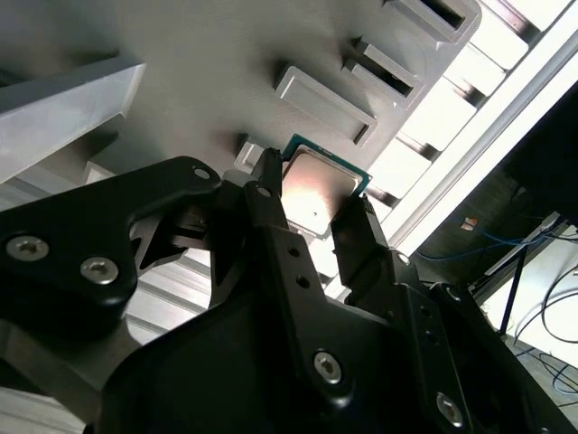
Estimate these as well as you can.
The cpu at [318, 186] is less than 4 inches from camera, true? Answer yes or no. no
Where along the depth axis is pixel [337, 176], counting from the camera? 5.7 inches
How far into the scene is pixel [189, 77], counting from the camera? 7.7 inches
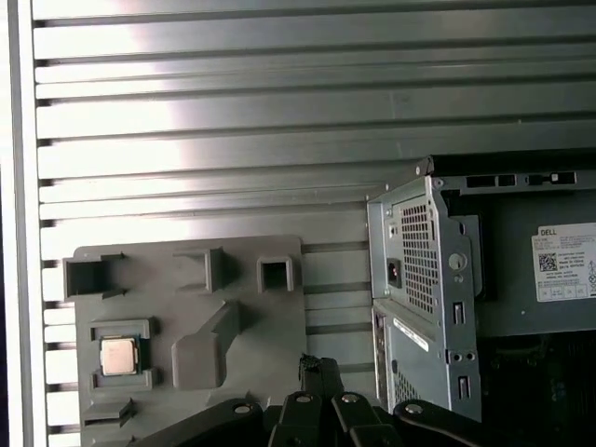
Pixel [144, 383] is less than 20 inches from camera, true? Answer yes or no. yes
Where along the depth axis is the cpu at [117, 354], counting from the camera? 13.2 inches
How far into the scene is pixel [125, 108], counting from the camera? 14.2 inches
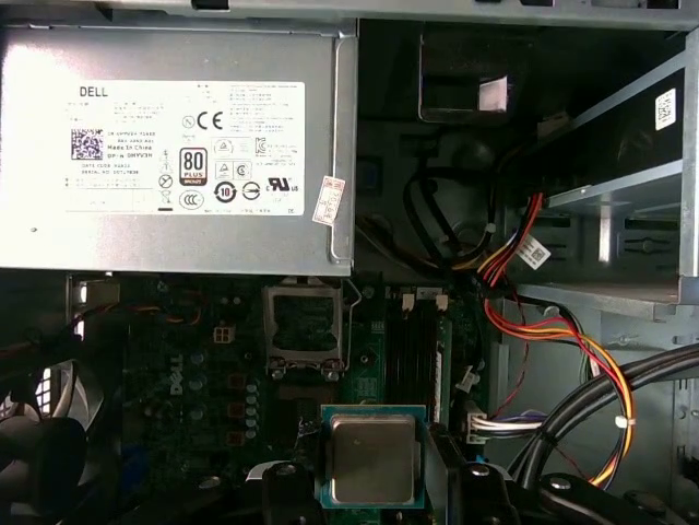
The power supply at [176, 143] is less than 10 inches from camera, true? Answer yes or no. yes
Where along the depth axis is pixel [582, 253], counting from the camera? 11.4 inches
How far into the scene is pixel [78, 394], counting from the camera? 8.5 inches
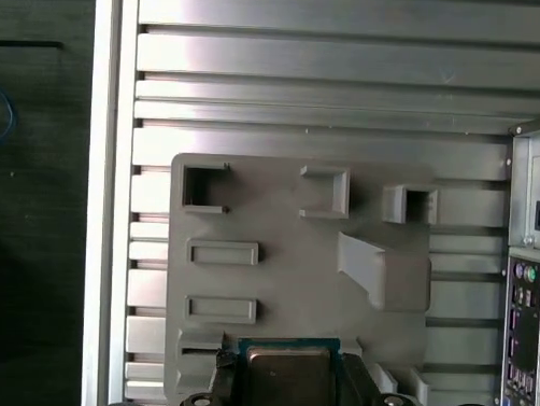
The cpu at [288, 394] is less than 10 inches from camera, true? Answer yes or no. yes
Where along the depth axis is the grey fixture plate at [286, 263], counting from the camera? 14.0 inches
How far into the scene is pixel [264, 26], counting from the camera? 14.1 inches
